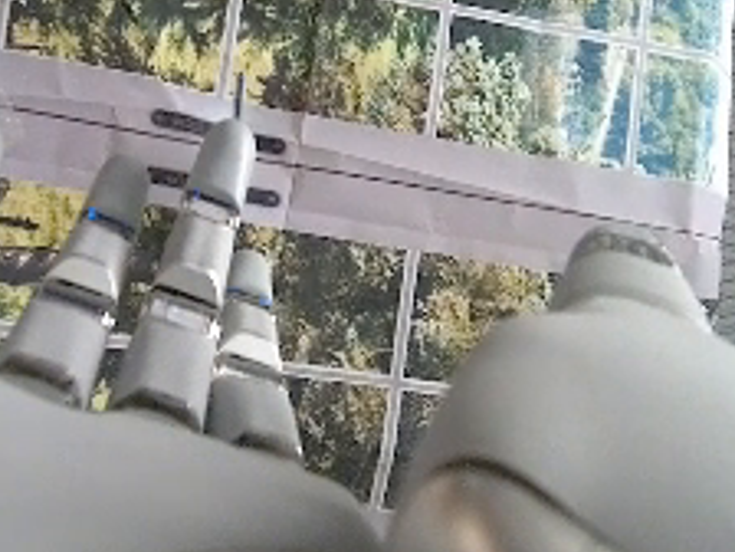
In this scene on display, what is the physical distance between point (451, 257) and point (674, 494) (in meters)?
0.647

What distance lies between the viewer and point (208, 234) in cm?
15.2

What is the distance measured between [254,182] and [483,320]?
24.6 centimetres

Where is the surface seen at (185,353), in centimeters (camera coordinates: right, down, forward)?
(-3.2, 1.2, 12.3)

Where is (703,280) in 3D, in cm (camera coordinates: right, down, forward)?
(31.0, 0.2, 74.6)

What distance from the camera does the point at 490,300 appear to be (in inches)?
27.83

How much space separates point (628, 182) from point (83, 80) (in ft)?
1.669

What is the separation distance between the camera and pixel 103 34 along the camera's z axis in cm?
59.5

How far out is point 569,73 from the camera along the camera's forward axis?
0.715 meters

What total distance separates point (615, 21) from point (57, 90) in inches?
20.54

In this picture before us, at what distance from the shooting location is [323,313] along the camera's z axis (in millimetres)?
668

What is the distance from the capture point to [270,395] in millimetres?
133

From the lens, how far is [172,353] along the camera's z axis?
0.399 ft

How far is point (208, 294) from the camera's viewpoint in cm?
13.8

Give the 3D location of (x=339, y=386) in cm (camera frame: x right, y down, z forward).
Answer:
(-3.1, 9.2, 67.7)

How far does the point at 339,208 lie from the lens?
2.189 feet
